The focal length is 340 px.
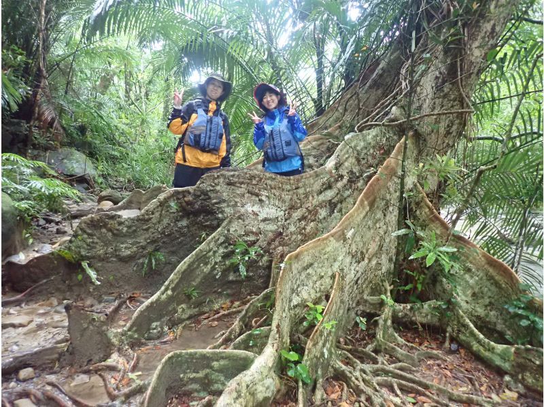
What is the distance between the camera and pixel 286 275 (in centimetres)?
257

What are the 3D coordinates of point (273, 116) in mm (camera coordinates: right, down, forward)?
(20, -1009, 3930)

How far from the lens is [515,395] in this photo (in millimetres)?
2582

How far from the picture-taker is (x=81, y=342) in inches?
98.1

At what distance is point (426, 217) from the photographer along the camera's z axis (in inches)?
140

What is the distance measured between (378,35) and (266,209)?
2.95 metres

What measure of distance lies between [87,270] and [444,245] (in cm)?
343

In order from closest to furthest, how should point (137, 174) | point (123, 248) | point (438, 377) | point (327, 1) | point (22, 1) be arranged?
point (438, 377) → point (123, 248) → point (327, 1) → point (22, 1) → point (137, 174)

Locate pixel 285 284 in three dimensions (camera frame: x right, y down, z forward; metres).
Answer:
(0.10, 0.61, 2.55)

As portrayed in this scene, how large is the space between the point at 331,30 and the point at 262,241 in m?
4.02

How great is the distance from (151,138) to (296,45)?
19.8ft

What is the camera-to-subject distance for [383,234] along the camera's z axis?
11.5 feet

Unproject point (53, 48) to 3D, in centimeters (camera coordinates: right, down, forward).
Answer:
(-535, -379, 833)

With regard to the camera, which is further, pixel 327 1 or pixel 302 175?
pixel 327 1

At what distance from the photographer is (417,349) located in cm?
300

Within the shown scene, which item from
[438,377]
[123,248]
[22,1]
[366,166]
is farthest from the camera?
[22,1]

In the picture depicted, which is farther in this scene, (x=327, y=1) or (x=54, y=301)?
(x=327, y=1)

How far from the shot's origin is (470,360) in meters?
2.96

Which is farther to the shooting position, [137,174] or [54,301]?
[137,174]

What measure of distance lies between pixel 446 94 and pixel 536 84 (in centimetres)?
209

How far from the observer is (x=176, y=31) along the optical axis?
17.7 feet

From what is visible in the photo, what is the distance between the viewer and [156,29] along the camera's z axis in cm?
529

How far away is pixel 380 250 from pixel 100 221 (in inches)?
109
